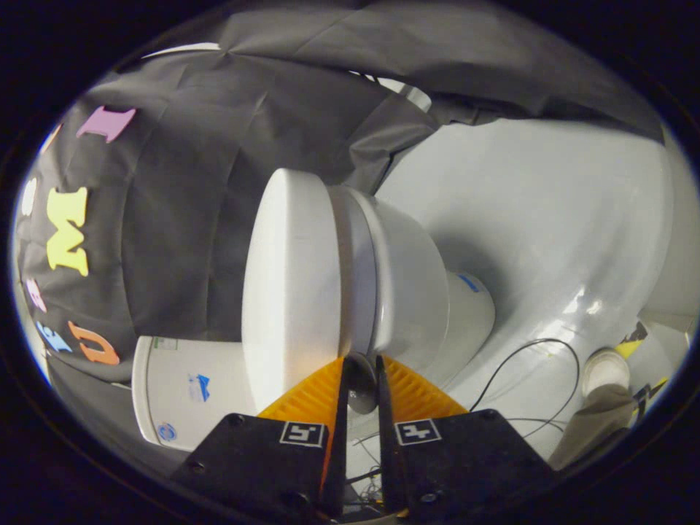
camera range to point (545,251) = 37.1 cm
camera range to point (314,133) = 76.7 cm
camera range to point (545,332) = 33.5 cm
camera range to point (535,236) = 39.6 cm
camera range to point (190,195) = 68.2 cm
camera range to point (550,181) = 36.2 cm
